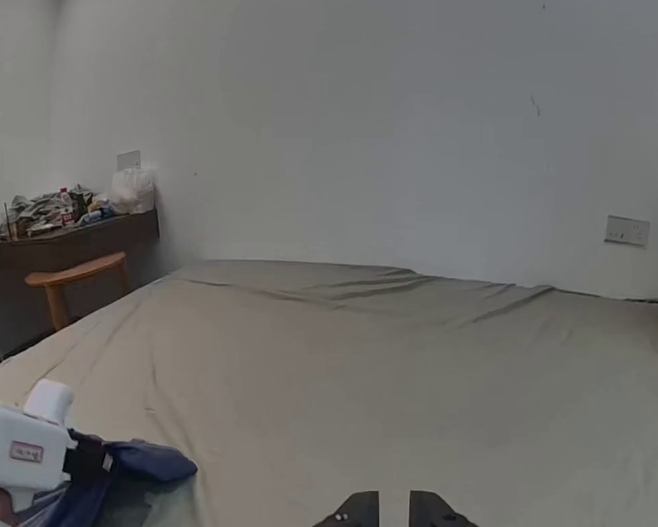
Depth check: is the point at 612,279 in front of the point at 151,408 from the camera's point of view?
=> no
Depth check: is the point at 317,427 in front of the point at 342,262 from the camera's point of view?
=> yes
the depth at the point at 437,254 (m)?
=> About 1.4 m from the camera.
What's the distance from my viewpoint to the point at 406,99 (m)?
=> Maybe 1.3 m.
Depth estimate for the point at 301,160, please. I need it in m.
=> That's 1.5 m.
